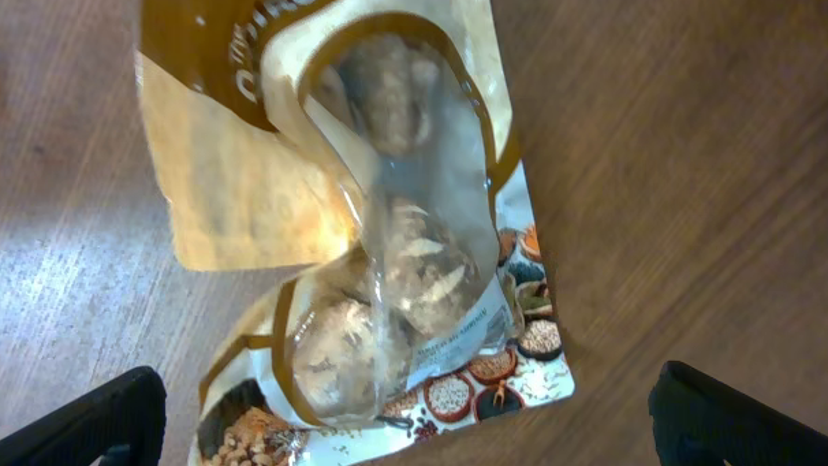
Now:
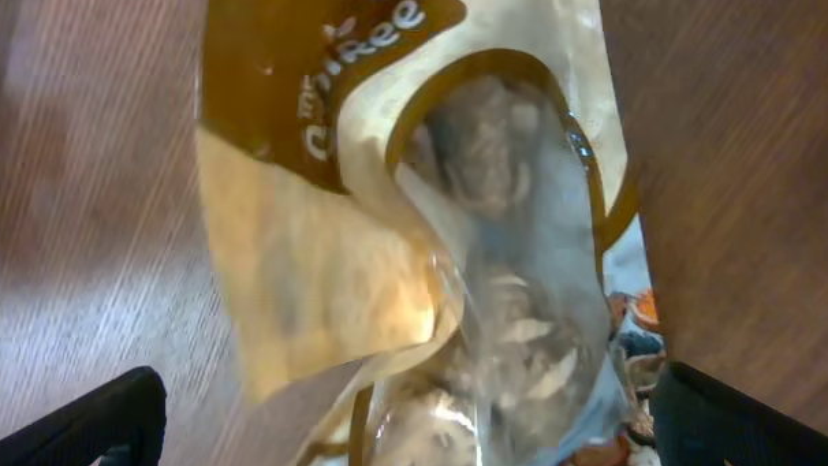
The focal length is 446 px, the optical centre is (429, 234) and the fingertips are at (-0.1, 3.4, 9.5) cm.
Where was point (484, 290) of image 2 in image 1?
[387, 215]
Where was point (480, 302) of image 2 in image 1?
[383, 224]
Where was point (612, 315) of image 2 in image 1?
[502, 246]
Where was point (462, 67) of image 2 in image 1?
[364, 23]
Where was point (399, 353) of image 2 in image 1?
[317, 267]
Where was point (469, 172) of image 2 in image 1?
[376, 116]
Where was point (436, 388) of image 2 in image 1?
[348, 298]
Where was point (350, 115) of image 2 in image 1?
[270, 58]
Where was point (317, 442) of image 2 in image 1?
[244, 334]
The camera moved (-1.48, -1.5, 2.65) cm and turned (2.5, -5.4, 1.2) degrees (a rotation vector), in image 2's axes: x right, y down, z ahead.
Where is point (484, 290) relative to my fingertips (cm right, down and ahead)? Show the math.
Same point in image 1: (387, 215)
Lens distortion: small
Without the rotation = (387, 215) rotated by (-2.5, 5.4, -1.2) degrees = (429, 235)
Parallax in x = 429 - 484 = -55 px
Pixels from centre = 429 - 429 = 0 px
Depth = (focal length * move right - pixels from centre * move ahead) / parallax = (446 * (-1.48) - 0 * 2.65) / (-55) = (-660.08 - 0) / (-55) = -660.08 / (-55) = 12.0 cm
Right of the camera = (x - centre x) * depth / focal length = (484 - 429) * 12.0 / 446 = 1.5 cm
Down from the camera = (y - centre y) * depth / focal length = (290 - 234) * 12.0 / 446 = 1.5 cm
From the fingertips = (right, down, depth) - fingertips = (1.5, 1.5, 12.0) - (-0.1, 3.4, 9.5) = (1.6, -1.9, 2.5) cm
Between the fingers? no
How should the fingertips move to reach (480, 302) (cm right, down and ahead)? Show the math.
Same point in image 1: (383, 224)
Lens distortion: small
Without the rotation = (383, 224) rotated by (-2.5, 5.4, -1.2) degrees = (425, 244)
Parallax in y = 244 - 302 = -58 px
Pixels from centre = 244 - 234 = 10 px
Depth = (focal length * move down - pixels from centre * move ahead) / parallax = (446 * (-1.5) - 10 * 2.65) / (-58) = (-669 - 26.5) / (-58) = -695.5 / (-58) = 12.0 cm
Right of the camera = (x - centre x) * depth / focal length = (480 - 429) * 12.0 / 446 = 1.4 cm
Down from the camera = (y - centre y) * depth / focal length = (302 - 234) * 12.0 / 446 = 1.8 cm
From the fingertips = (right, down, depth) - fingertips = (1.4, 1.8, 12.0) - (-0.1, 3.4, 9.5) = (1.5, -1.6, 2.5) cm
Between the fingers? no
